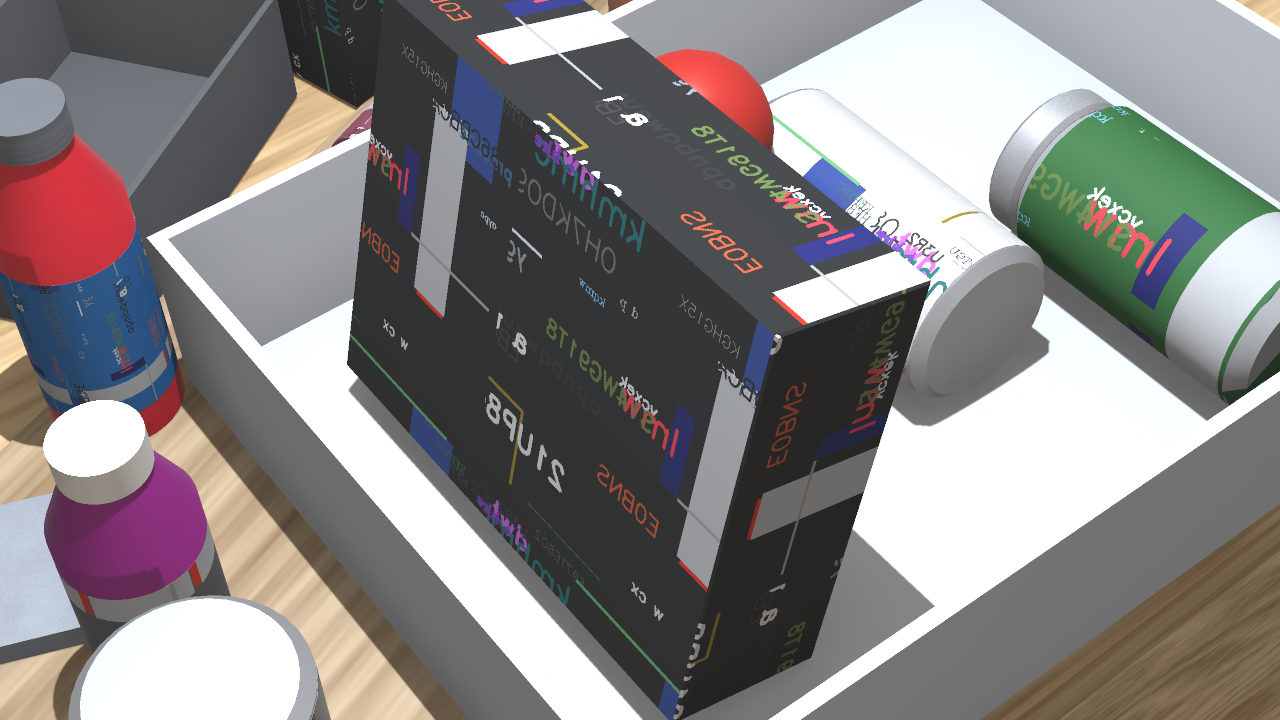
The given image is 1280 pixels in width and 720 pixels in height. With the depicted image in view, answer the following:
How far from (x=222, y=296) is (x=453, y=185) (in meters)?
0.140

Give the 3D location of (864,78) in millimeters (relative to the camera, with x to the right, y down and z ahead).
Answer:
(98, -123, 881)

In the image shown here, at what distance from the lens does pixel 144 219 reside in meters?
0.784

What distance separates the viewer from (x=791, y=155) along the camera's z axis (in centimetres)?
75.5

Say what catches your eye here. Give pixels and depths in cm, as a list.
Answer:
- bottle (123,521): 60.4 cm

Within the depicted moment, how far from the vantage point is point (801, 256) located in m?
0.578

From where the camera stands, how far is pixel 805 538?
0.623m

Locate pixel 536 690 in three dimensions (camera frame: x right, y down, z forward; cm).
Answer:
(-3.0, 9.6, 58.5)

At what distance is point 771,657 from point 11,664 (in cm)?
26.0

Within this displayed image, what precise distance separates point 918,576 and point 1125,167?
0.563 ft

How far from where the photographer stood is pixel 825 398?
1.905 feet

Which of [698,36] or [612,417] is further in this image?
[698,36]

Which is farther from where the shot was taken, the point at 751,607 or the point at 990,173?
the point at 990,173

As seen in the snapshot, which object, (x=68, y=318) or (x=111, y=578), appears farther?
(x=68, y=318)

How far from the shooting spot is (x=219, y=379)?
0.734 metres

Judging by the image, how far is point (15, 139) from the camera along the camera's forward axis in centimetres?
65.8

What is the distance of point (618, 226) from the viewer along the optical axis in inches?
23.24

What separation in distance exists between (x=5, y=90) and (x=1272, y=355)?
1.460ft
